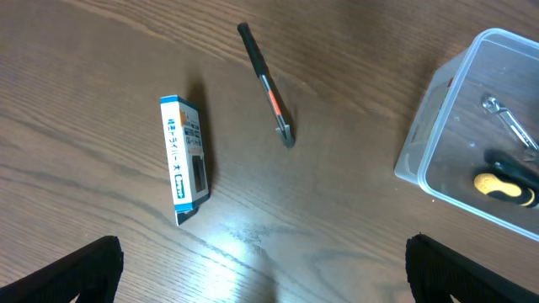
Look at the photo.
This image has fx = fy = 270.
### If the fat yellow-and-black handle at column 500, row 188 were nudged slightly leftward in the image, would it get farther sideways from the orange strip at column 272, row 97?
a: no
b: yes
a: no

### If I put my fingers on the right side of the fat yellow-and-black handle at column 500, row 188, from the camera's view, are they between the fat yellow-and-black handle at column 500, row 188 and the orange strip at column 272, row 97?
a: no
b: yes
a: no

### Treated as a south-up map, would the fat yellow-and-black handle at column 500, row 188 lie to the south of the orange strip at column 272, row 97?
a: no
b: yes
a: no

